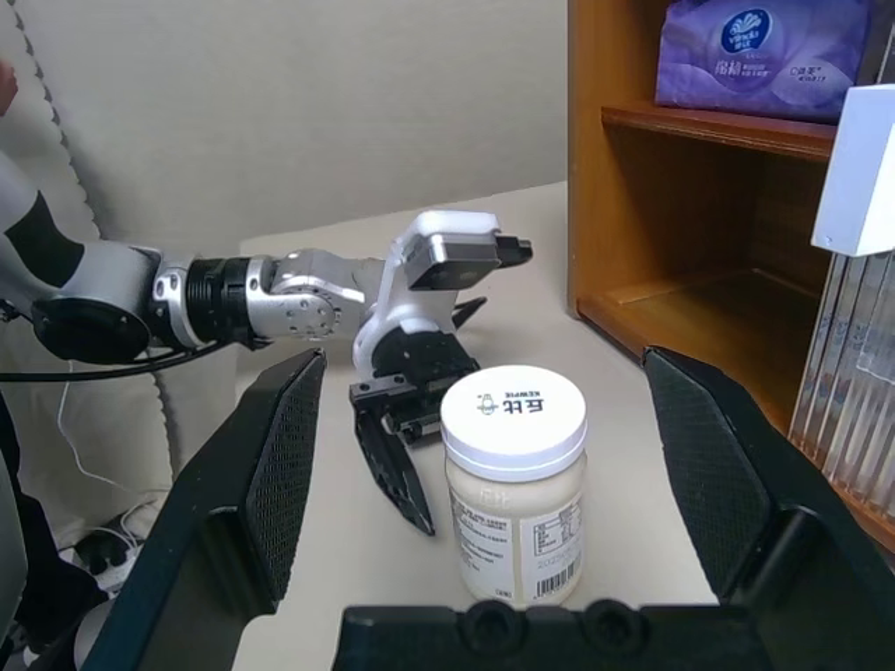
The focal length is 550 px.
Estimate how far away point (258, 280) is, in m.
0.356
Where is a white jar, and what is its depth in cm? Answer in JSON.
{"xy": [513, 420], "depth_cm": 21.8}
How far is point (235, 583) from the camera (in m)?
0.072
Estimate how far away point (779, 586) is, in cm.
6.9
